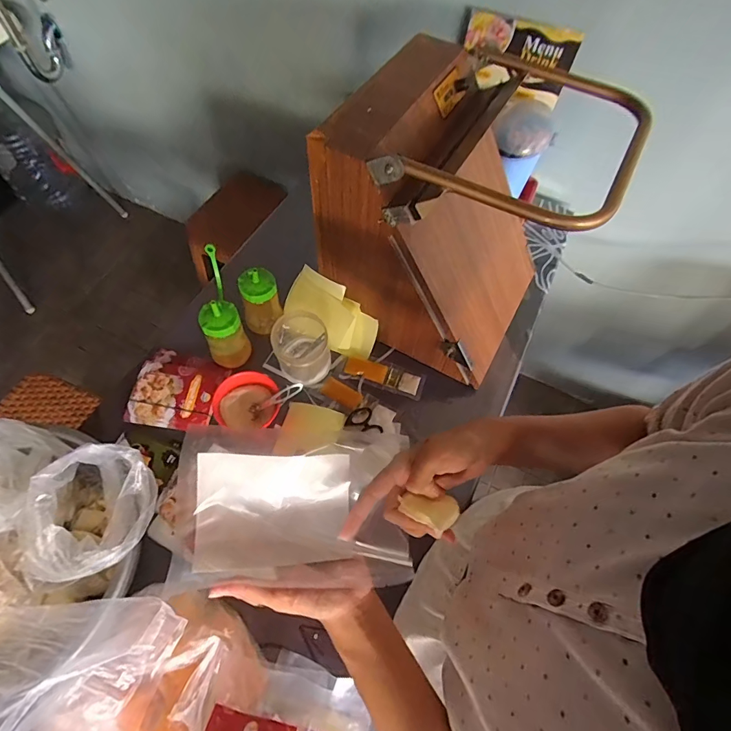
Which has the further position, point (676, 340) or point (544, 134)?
point (676, 340)

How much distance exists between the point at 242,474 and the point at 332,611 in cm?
12.9

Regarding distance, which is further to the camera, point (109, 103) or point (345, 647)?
point (109, 103)

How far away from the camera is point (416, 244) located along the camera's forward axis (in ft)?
1.777

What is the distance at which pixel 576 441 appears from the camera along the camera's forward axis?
0.382 meters

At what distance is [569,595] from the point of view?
0.765 ft

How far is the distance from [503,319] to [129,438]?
0.660 meters

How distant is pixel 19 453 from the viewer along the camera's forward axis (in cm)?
48.6

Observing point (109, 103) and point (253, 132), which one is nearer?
point (253, 132)

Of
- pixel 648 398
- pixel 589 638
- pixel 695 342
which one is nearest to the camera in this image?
pixel 589 638

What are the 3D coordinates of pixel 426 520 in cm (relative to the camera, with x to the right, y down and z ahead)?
(4.8, 12.2, 32.6)

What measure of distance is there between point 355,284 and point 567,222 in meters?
0.338

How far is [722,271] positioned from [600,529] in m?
0.971

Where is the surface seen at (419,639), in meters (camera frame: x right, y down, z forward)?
(0.056, 0.285, 0.429)

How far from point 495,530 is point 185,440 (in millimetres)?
498

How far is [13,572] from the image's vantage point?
0.444 metres

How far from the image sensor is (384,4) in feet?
3.221

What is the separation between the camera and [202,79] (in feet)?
3.874

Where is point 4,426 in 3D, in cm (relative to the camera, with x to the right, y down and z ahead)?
(-42.7, 7.2, 48.8)

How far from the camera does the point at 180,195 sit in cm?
164.6

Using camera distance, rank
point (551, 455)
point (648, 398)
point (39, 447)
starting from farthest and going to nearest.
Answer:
point (648, 398) → point (39, 447) → point (551, 455)

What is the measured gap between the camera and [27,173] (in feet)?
5.326

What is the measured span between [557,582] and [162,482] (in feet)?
1.856
